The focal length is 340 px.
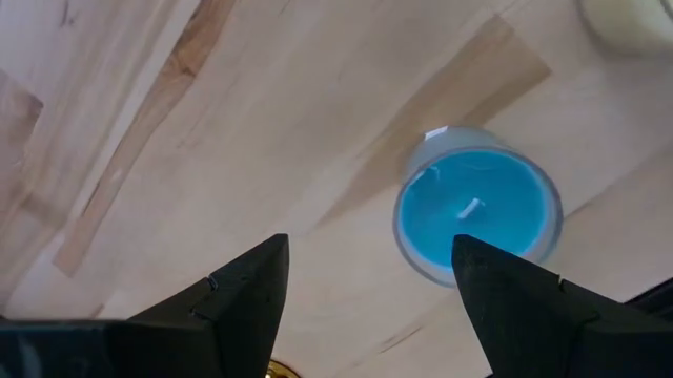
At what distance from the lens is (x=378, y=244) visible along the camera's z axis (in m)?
0.168

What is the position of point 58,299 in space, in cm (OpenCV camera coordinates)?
(-19.4, 7.5, 23.3)

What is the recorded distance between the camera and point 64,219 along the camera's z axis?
205 millimetres

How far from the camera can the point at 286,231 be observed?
176 millimetres

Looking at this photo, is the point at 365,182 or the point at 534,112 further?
the point at 365,182

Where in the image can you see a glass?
(478, 214)

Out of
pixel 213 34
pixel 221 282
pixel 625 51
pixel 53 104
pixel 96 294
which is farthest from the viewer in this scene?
pixel 96 294

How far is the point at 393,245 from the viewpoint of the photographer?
0.546ft

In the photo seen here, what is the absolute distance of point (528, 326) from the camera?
69mm

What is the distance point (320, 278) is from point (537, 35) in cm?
14.6

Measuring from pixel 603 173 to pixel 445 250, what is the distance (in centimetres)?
7.6

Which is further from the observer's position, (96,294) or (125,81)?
(96,294)

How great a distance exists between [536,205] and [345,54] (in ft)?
0.301

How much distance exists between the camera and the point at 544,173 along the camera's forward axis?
139 millimetres

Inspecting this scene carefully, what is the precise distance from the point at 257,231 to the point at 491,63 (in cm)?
13.3

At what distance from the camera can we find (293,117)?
0.154 metres

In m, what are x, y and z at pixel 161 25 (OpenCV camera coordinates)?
(-0.079, -0.074, 0.151)

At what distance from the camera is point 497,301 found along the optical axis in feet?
0.261
